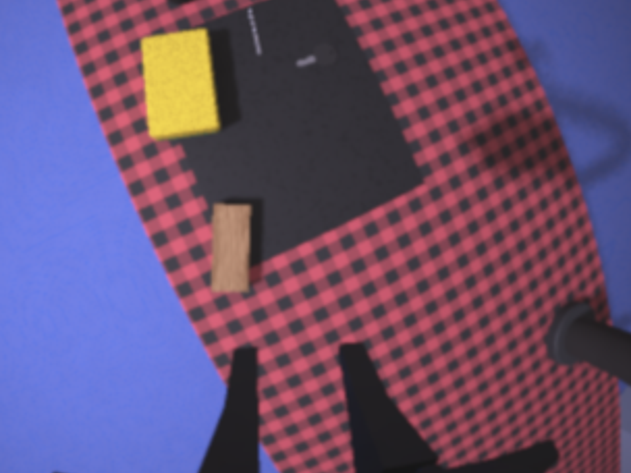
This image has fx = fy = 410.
Query: Depth check: which is nearer the camera, the block at (231, 247) or the spot at pixel (185, 332)?
Result: the block at (231, 247)
Query: Okay, the spot at pixel (11, 436) versus the sponge at (179, 86): which one's closer to the camera?
Result: the sponge at (179, 86)
Query: Which is the more faraway one, the spot at pixel (306, 196) or the spot at pixel (115, 308)?
Result: the spot at pixel (115, 308)
Query: I need to know if the spot at pixel (55, 372) is closer than 200 cm to the camera. Write 1 for yes and 0 for no.
Result: 1
Query: I want to know how far the spot at pixel (152, 144) is from the camera. No need to be exact.
Result: around 37 cm
Query: Tell me the distance from the viewpoint to the spot at pixel (67, 233). No need to be exact.
Result: around 115 cm
Query: In three-dimensional space, how far apart are the sponge at (179, 86) and the block at (231, 247)? No need to be exact.
Result: around 16 cm
